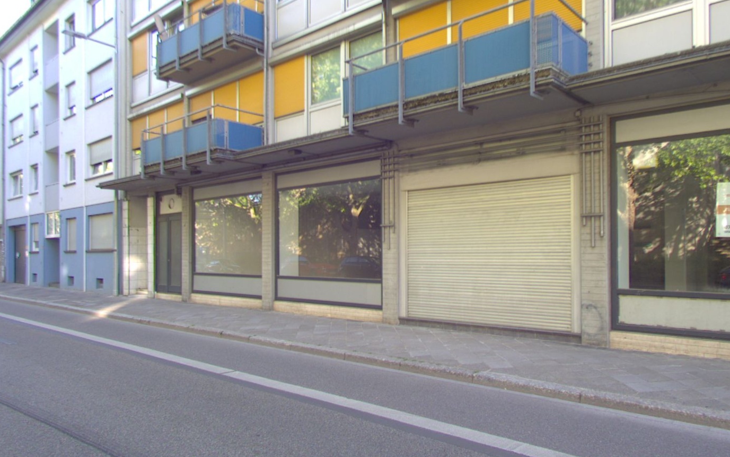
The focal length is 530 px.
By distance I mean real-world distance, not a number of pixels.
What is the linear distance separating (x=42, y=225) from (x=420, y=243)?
72.1ft

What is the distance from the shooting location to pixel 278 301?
42.8 ft

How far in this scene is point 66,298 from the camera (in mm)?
19305

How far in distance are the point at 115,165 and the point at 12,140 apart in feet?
47.8

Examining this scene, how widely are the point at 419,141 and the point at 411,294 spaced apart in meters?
2.85

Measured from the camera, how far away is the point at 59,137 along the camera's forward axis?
2350 centimetres

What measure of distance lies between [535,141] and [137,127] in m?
14.6

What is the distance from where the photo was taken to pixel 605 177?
7784 millimetres

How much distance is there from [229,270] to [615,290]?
1205 centimetres

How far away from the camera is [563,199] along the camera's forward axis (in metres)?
8.31

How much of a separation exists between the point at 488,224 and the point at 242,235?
33.1 ft

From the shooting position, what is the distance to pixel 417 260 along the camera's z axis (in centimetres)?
1022

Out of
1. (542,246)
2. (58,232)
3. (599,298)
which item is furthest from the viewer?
(58,232)

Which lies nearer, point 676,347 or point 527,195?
point 676,347

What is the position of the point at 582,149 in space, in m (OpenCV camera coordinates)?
(3.29, -1.15, 7.97)

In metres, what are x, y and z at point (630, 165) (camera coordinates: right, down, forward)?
(4.17, -0.95, 8.27)

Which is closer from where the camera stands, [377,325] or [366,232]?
[377,325]

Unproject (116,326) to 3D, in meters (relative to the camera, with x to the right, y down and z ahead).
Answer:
(-5.81, 2.23, 12.43)

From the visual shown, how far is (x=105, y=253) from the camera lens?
64.8 ft

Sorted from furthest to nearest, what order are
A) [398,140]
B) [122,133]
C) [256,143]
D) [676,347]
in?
[122,133] > [256,143] > [398,140] > [676,347]

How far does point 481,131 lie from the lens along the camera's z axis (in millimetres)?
9220

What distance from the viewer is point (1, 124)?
1178 inches

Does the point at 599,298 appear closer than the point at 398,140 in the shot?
Yes
